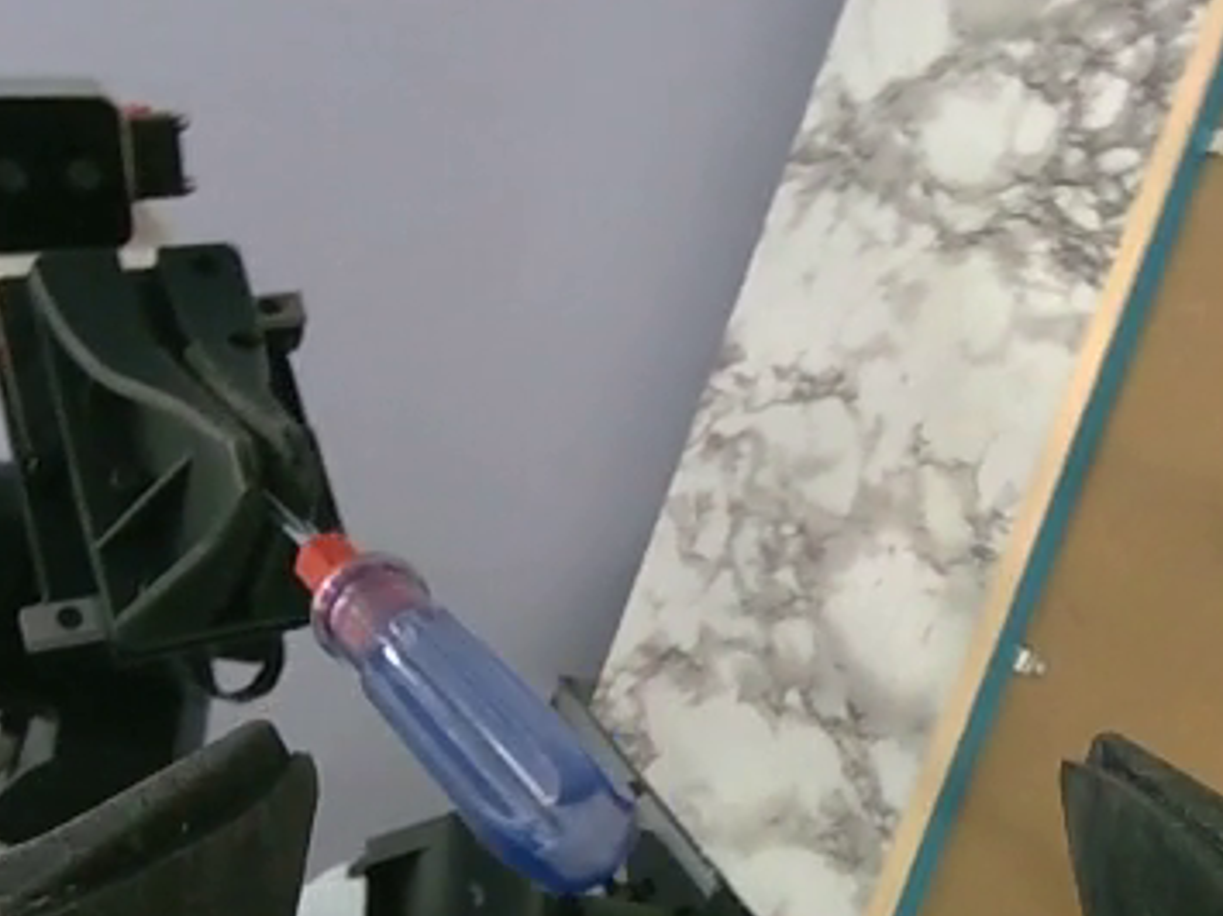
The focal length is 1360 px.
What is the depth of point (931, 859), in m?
0.464
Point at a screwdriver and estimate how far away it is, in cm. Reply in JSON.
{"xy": [521, 779], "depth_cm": 17.3}
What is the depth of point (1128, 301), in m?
0.444
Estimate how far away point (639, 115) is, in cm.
79.3
